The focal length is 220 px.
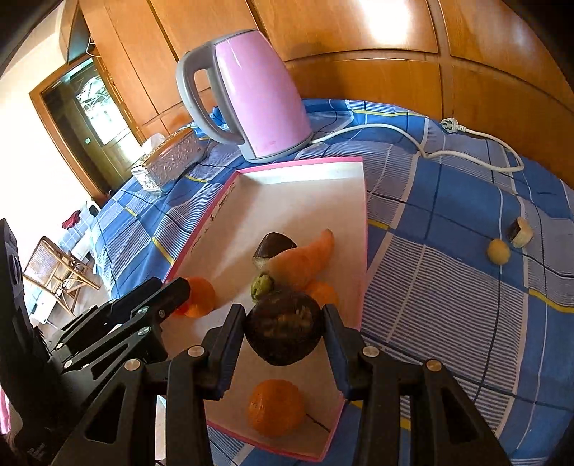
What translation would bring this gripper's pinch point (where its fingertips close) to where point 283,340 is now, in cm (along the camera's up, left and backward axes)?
(-0.7, 0.0, 2.9)

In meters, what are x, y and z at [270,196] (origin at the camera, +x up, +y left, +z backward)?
(0.073, 0.016, -0.293)

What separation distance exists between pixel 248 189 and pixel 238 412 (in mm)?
289

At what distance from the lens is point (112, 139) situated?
2.65 m

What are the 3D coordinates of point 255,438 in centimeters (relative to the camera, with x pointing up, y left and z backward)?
(-13.7, 2.0, -11.6)

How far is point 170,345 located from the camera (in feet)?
0.63

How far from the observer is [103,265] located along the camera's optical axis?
0.37 meters

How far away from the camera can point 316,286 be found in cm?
15.6

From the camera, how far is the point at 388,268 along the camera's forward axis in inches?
7.17

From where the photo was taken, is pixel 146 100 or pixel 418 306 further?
pixel 146 100

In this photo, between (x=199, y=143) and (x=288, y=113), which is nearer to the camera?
(x=288, y=113)

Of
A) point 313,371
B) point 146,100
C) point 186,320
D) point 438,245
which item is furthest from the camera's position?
point 146,100

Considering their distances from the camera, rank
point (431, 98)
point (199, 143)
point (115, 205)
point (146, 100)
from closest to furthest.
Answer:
1. point (431, 98)
2. point (199, 143)
3. point (115, 205)
4. point (146, 100)

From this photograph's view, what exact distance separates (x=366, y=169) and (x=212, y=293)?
0.25 metres

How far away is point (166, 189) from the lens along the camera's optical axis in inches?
18.10

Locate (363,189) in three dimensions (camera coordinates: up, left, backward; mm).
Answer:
(63, -85, -213)

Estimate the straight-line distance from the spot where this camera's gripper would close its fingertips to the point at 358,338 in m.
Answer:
0.05

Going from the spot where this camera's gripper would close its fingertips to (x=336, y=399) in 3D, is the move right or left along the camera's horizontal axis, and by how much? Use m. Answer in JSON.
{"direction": "right", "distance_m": 0.037}

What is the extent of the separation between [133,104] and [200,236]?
1.27 m

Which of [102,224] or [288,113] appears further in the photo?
[102,224]

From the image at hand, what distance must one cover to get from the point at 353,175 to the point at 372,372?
245 millimetres

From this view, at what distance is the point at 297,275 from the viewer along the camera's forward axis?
0.472 ft

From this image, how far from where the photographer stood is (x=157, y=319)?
4.61 inches

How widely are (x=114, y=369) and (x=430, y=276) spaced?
0.23 metres

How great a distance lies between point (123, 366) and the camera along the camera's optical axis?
60 mm

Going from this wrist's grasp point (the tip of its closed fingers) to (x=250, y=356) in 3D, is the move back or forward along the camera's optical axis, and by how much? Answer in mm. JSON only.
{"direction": "forward", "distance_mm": 36}

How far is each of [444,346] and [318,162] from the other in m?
0.25
